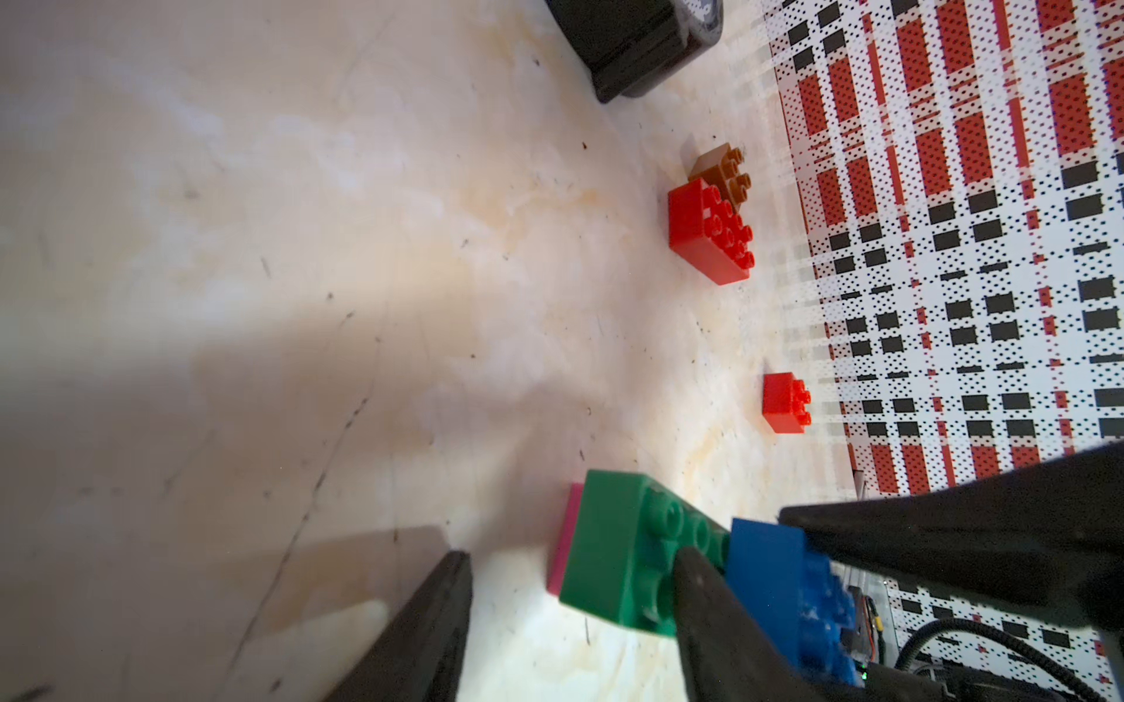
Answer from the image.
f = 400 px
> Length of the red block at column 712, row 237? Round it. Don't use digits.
Three inches.
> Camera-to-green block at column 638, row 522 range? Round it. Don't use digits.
Four inches.
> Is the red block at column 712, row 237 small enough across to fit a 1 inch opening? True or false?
False.
